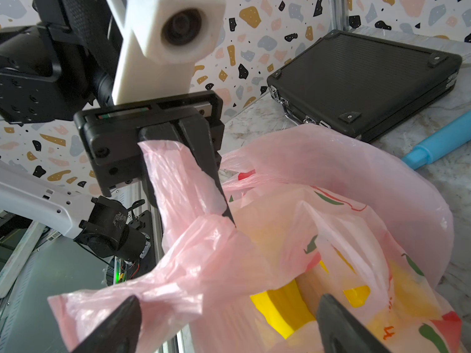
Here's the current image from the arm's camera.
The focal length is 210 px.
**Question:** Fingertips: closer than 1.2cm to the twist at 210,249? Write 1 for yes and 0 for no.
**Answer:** 0

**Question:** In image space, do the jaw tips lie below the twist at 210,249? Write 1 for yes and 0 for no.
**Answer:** 1

